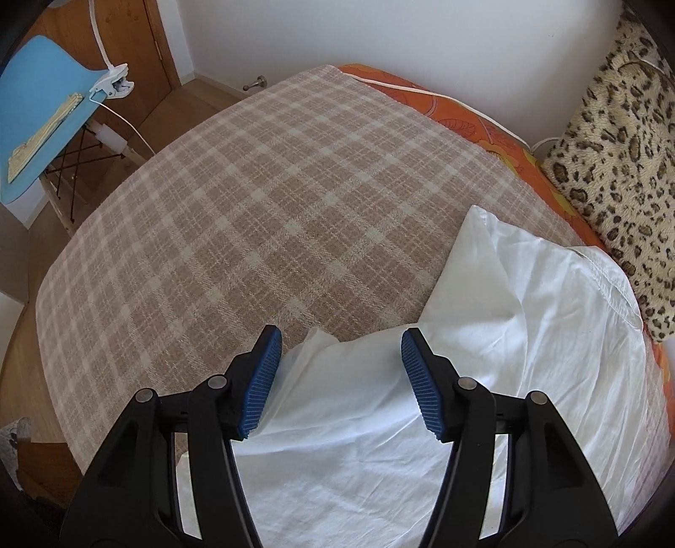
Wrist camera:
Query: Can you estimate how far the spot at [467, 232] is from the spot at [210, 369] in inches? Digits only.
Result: 8.4
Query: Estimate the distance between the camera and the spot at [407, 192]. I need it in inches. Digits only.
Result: 8.3
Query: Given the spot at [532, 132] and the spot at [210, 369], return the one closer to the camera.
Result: spot at [210, 369]
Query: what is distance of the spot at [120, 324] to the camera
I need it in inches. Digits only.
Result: 6.2
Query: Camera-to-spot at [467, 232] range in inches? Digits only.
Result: 7.4
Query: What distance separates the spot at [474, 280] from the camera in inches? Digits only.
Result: 6.5
